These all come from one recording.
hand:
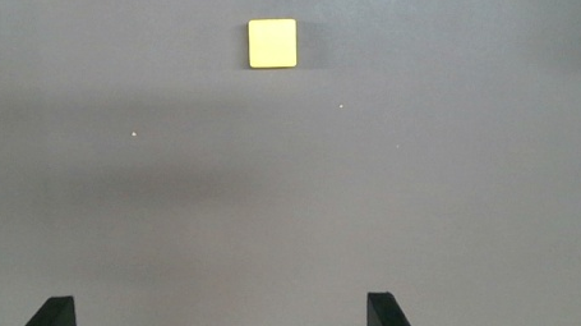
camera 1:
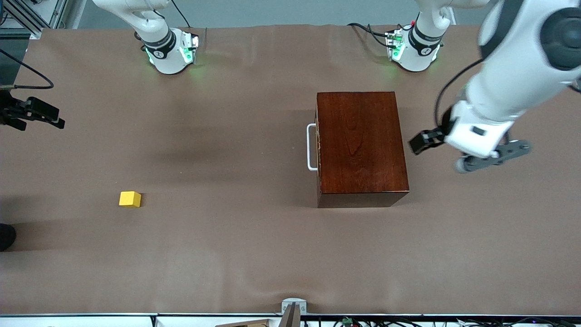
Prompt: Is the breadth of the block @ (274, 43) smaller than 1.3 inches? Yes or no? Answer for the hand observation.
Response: No

